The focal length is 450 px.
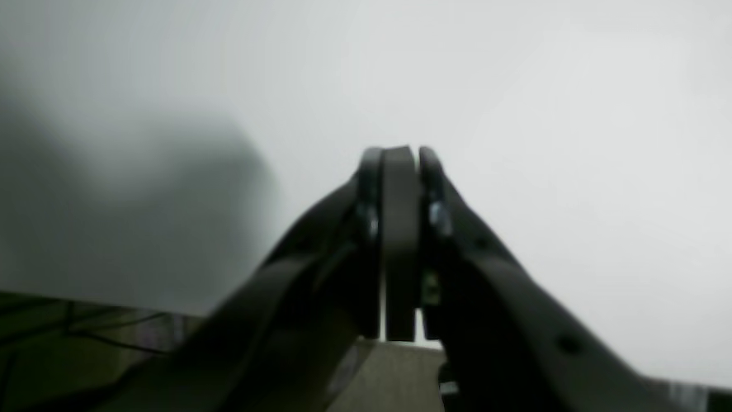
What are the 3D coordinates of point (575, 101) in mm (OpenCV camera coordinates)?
(86, -43, 177)

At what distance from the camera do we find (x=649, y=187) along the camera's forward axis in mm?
170

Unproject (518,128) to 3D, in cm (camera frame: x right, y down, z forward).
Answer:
(6.4, -3.3, 18.4)

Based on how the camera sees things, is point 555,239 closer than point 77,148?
Yes

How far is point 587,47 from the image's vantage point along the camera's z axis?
0.175 m

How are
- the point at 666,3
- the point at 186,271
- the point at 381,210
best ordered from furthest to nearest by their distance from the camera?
the point at 186,271
the point at 666,3
the point at 381,210

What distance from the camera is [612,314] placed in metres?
0.175

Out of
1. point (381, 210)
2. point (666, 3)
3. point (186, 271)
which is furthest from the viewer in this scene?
point (186, 271)

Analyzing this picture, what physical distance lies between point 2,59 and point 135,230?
0.136 meters

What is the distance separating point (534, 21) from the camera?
0.181 meters

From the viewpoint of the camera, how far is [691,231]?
0.166 metres

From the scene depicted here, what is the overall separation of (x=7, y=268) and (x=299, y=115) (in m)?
0.195

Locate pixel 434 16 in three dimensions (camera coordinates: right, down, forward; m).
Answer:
(0.030, -0.083, 0.193)

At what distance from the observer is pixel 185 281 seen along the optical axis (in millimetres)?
231

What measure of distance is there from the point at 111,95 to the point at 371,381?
35.47 inches

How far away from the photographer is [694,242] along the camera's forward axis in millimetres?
166

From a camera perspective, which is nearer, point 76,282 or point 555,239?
point 555,239

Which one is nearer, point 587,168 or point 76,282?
point 587,168

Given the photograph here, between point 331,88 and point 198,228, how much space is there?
0.096 metres

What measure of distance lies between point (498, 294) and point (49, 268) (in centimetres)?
26.9

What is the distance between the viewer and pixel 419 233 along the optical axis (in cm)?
9.5

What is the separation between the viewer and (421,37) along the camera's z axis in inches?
7.66

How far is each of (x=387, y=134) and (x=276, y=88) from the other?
0.197ft
